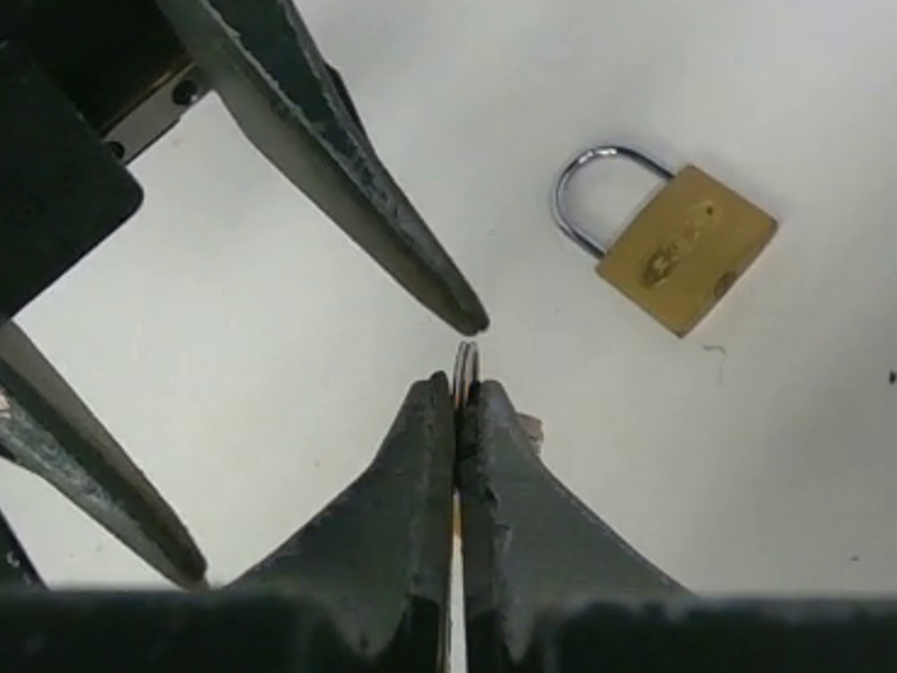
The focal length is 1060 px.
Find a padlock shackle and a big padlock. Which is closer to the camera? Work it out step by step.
Padlock shackle: pixel (608, 149), depth ≈ 51.2 cm
Big padlock: pixel (700, 230), depth ≈ 46.5 cm
Comparison: 46.5 < 51.2
Closer to the camera: big padlock
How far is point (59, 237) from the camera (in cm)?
20.9
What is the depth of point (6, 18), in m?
0.178
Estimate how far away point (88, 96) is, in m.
0.210
